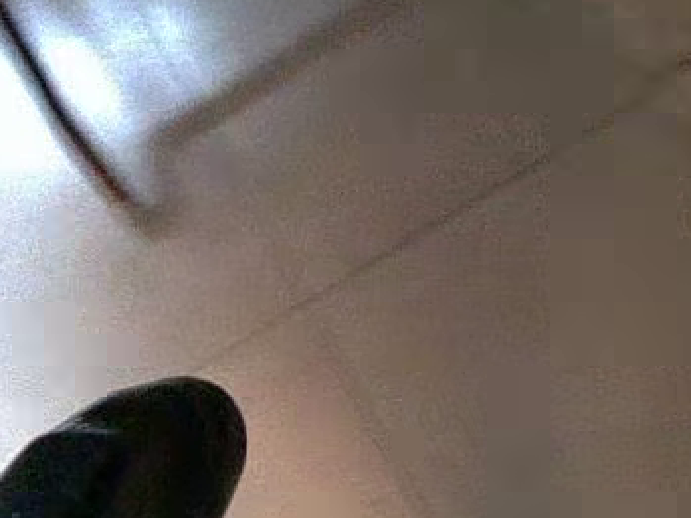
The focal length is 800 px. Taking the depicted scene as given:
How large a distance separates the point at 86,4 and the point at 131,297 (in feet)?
0.943

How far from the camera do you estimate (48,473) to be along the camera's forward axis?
0.070 meters

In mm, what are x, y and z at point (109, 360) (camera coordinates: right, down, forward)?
(-191, 84, 672)

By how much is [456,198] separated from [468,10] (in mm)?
211

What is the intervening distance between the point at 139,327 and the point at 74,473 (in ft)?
2.040

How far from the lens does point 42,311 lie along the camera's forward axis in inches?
27.62

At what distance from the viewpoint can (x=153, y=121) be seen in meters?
0.726

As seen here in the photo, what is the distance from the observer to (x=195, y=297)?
668mm

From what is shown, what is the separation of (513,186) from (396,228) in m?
0.104

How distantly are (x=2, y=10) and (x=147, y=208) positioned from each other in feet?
0.593

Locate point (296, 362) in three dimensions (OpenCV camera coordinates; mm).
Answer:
(-38, 82, 633)

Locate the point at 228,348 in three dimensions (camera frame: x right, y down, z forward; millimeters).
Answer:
(-92, 73, 649)

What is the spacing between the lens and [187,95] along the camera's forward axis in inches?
28.72

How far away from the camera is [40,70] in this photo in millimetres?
669

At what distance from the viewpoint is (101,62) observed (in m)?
0.757

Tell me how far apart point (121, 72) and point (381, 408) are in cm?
38.5

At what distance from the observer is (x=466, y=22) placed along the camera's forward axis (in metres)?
0.757

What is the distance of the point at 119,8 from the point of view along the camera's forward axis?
2.528ft
